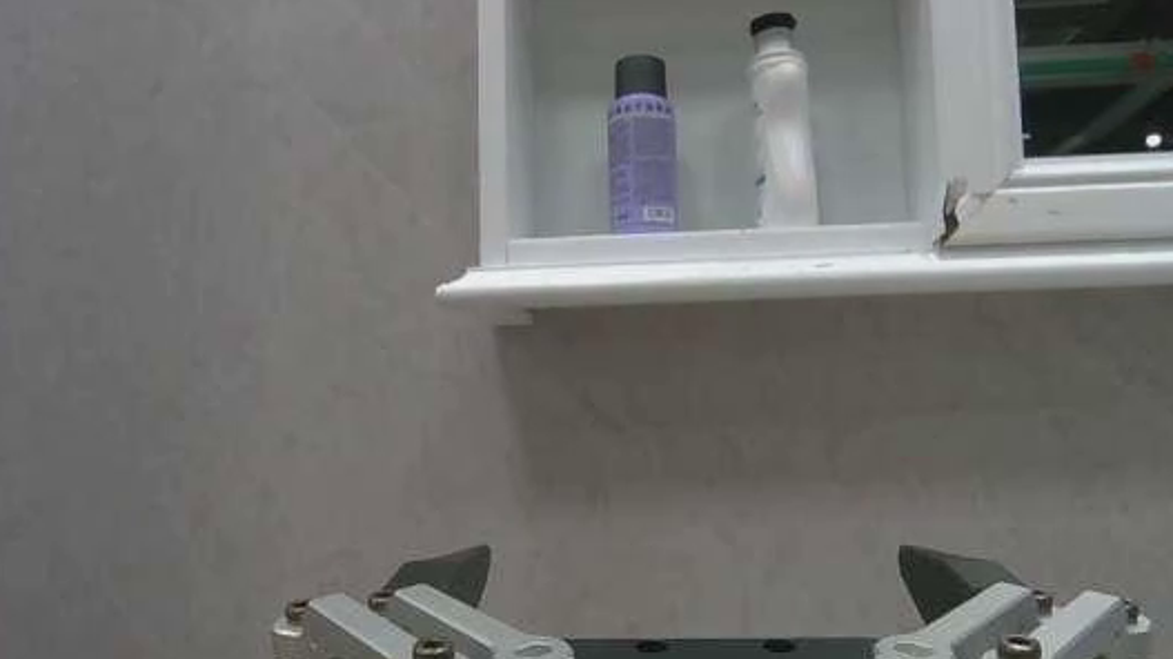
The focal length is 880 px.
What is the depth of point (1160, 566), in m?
0.592
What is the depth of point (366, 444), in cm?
64.3
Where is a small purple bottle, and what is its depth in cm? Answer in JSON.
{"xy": [639, 116], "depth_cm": 55.4}
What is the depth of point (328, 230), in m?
0.656
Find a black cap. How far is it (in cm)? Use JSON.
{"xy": [639, 72], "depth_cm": 56.0}
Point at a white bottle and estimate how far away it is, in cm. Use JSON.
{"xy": [789, 203], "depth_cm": 54.9}
